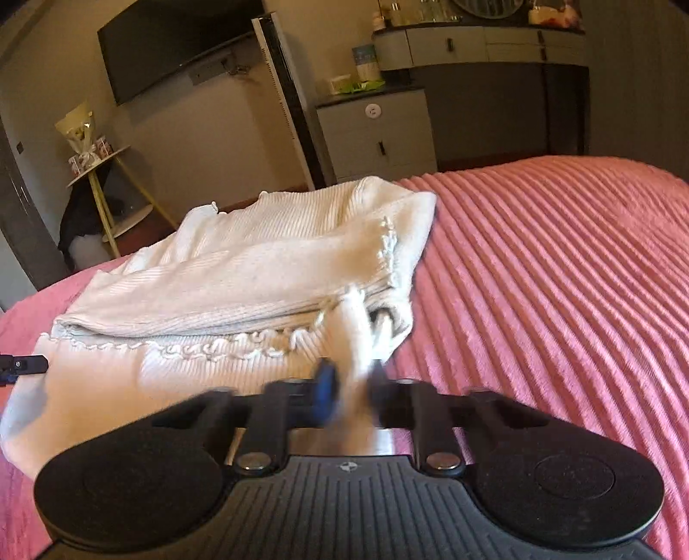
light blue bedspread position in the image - can't see any light blue bedspread
depth to point (400,412) - 0.094 meters
can see the cream ribbed knit garment - yes
pink ribbed bedspread (x, y) - (560,267)
camera range to the grey drawer cabinet at pixel (375,134) - 1.161 meters
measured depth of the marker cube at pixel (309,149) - no marker cube in this image
